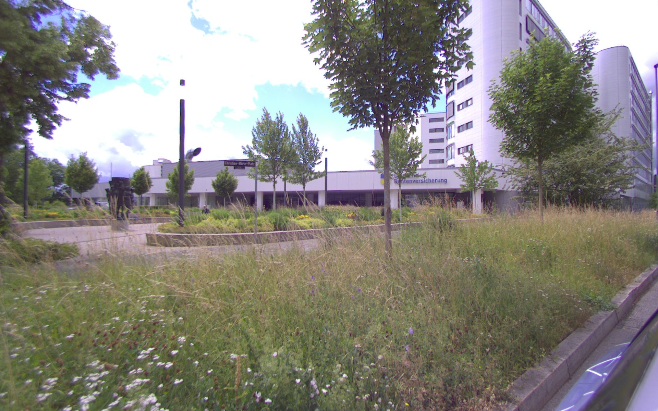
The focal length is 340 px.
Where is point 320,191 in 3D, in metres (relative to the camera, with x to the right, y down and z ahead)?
(-0.55, -1.30, 46.85)

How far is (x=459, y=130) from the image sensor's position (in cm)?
5243

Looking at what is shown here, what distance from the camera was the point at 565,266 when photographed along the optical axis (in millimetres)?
6234

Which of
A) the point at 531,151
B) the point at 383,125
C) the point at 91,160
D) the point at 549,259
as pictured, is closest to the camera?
the point at 383,125

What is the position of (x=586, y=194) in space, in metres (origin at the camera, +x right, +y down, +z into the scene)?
(13.66, -0.36, 17.75)

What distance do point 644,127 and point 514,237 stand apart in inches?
3879

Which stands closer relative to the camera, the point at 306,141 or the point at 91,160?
the point at 306,141

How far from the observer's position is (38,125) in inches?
431

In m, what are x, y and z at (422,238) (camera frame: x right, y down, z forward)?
(2.41, 0.88, 8.39)

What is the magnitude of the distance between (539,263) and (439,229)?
2.75m

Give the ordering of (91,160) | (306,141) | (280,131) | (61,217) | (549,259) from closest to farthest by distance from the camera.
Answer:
(549,259), (280,131), (306,141), (61,217), (91,160)

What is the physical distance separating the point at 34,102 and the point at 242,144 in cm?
1014

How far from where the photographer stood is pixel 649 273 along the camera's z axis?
684cm

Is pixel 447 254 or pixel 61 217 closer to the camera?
pixel 447 254

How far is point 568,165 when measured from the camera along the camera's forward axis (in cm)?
1784

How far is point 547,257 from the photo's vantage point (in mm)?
6474

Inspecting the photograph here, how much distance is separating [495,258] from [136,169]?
39.3m

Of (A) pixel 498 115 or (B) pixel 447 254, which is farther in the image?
(A) pixel 498 115

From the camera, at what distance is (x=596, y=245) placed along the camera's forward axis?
6.93 metres

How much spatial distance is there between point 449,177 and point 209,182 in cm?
3400

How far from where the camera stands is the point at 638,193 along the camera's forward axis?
66.3 metres

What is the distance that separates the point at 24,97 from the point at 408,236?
40.0 ft

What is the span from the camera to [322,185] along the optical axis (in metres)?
45.8
